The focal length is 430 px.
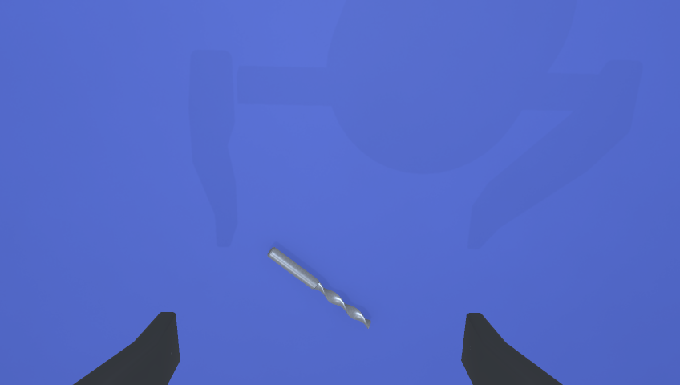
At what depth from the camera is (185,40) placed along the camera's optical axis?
0.534 feet

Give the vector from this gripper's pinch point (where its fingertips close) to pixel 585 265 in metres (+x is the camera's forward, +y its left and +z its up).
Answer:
(0.045, -0.117, 0.018)

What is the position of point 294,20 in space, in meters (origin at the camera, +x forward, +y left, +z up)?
(0.162, 0.017, 0.065)

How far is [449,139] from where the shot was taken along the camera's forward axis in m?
0.176

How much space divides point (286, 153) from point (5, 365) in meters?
0.166

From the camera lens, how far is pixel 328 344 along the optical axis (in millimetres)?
201

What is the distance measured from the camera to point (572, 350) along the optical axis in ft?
0.676

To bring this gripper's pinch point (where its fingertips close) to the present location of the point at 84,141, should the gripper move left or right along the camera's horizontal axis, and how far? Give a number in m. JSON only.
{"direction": "left", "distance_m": 0.096}

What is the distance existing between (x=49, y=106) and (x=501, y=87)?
17.8 cm

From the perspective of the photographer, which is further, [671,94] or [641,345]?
[641,345]

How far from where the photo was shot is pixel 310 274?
0.188m

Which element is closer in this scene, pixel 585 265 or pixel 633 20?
pixel 633 20

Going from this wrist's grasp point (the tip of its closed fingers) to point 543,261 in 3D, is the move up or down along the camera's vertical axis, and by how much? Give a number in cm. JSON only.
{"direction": "up", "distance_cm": 2.0}

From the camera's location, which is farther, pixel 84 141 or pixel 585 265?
pixel 585 265

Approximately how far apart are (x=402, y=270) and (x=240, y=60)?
111 mm

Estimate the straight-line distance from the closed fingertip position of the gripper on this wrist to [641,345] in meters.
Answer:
0.163

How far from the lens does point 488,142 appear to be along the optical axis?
177 mm

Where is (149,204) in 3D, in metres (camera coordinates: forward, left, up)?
(0.180, 0.080, -0.005)

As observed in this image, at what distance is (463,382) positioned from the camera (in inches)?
8.24

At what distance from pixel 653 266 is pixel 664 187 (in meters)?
0.037

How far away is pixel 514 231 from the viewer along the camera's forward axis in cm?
18.8

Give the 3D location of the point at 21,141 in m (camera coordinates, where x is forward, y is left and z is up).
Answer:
(0.171, 0.127, 0.020)

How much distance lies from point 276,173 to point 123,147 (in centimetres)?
6.2

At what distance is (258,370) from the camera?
0.668 feet

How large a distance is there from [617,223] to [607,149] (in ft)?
0.113
